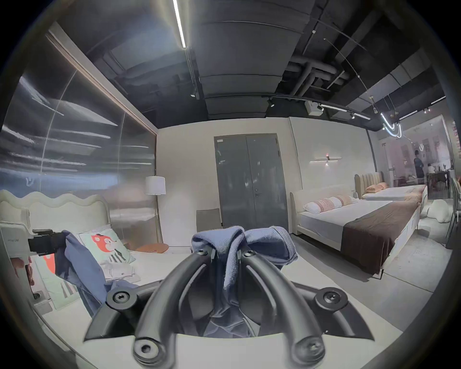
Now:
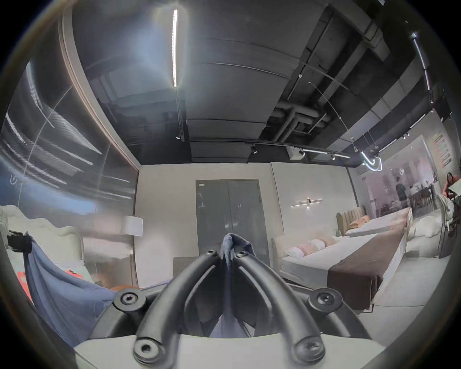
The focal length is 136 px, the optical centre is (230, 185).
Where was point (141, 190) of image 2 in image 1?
[160, 153]
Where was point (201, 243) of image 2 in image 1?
[222, 199]
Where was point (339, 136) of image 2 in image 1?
[359, 95]
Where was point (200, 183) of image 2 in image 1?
[218, 139]
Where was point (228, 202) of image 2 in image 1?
[248, 156]
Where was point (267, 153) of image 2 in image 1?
[285, 107]
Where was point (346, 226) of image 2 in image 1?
[363, 189]
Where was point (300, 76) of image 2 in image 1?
[313, 31]
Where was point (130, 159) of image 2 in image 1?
[147, 125]
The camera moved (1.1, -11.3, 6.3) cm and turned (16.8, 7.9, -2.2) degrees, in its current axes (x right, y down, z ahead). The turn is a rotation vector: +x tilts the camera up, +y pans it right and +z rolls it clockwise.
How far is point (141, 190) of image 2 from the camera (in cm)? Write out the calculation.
Match in image 1: (160, 153)
Lens distortion: too large to triangulate
Depth ≈ 261.0 cm
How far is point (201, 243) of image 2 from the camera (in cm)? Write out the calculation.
Match in image 1: (222, 199)
Lens distortion: too large to triangulate
Depth ≈ 247.7 cm
